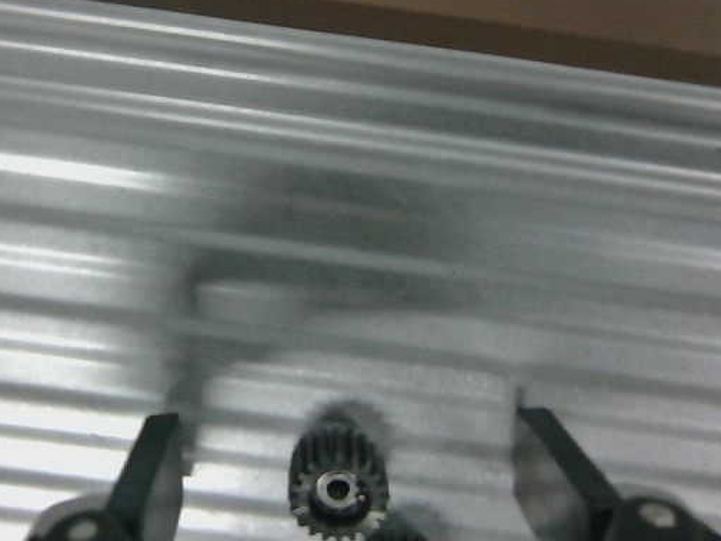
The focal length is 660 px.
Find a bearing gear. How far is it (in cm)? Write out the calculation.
Position in the image: (339, 480)
Opposite edges: (289, 481), (386, 481)
Apparent span = 386 − 289 = 97 px
Real span ≈ 2.1 cm
Depth = focal length × real span ÷ apparent span = 660 × 2.1 ÷ 97 = 14.3 cm
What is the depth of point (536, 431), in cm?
13.7
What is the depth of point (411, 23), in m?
0.141
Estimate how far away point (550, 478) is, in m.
0.128
